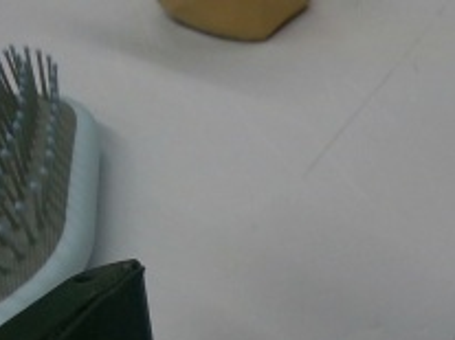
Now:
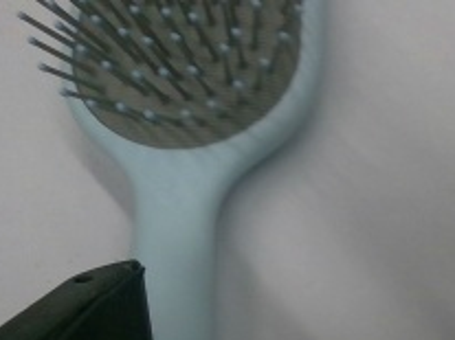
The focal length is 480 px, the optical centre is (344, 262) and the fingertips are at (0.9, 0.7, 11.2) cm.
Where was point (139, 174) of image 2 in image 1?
out of view
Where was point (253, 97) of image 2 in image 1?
[16, 266]
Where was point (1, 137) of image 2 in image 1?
out of view
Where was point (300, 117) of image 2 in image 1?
[65, 272]
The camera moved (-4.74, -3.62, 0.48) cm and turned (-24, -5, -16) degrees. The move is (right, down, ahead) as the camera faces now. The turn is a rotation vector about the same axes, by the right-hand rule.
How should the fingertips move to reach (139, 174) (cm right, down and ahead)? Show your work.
Same point in image 1: out of view, so can't triangulate
Depth by eye ≈ 12.0 cm
Right of the camera = (x − centre x) × depth ÷ focal length = (139 − 344) × 12.0 ÷ 480 = -5.1 cm
Down from the camera = (y − centre y) × depth ÷ focal length = (174 − 262) × 12.0 ÷ 480 = -2.2 cm
Offset = (right, down, depth) − fingertips = (-5.1, -2.2, 12.0) − (0.9, 0.7, 11.2) = (-6.0, -2.9, 0.8) cm
Between the fingers? no
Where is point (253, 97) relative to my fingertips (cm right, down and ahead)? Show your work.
Same point in image 1: (16, 266)
Lens distortion: small
Without the rotation = (16, 266) rotated by (24, 5, 16) degrees = (78, -35)
Parallax in x = 78 − 253 = -175 px
Pixels from centre = 78 − 344 = -266 px
Depth = (focal length × move right − pixels from centre × move ahead) ÷ parallax = (480 × (-4.74) − (-266) × 0.48) ÷ (-175) = (-2275.2 − (-127.68)) ÷ (-175) = -2147.52 ÷ (-175) = 12.3 cm
Right of the camera = (x − centre x) × depth ÷ focal length = (253 − 344) × 12.3 ÷ 480 = -2.3 cm
Down from the camera = (y − centre y) × depth ÷ focal length = (97 − 262) × 12.3 ÷ 480 = -4.2 cm
Offset = (right, down, depth) − fingertips = (-2.3, -4.2, 12.3) − (0.9, 0.7, 11.2) = (-3.2, -4.9, 1.1) cm
Between the fingers? no
